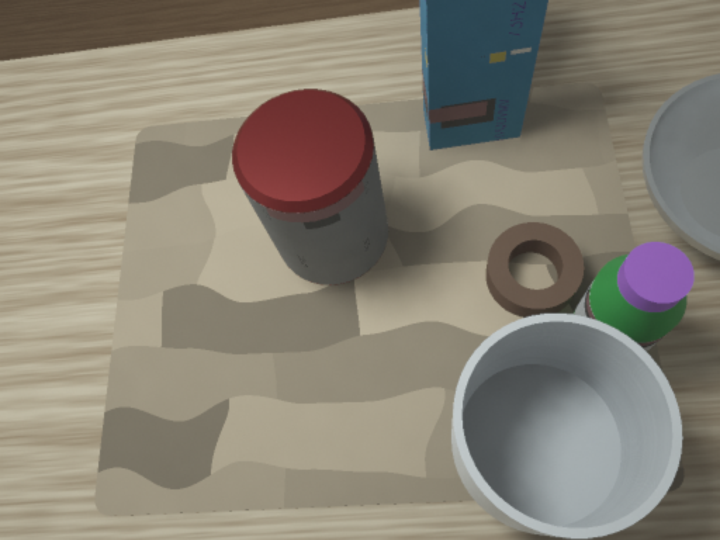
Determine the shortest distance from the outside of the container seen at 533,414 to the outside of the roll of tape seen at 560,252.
Approximately 2.5 centimetres.

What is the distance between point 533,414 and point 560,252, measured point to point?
Approximately 9.7 centimetres.

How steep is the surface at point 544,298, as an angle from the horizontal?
Approximately 0 degrees.

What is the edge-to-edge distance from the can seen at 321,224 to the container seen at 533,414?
Approximately 9.4 centimetres.

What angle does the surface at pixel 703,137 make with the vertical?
Approximately 54 degrees.

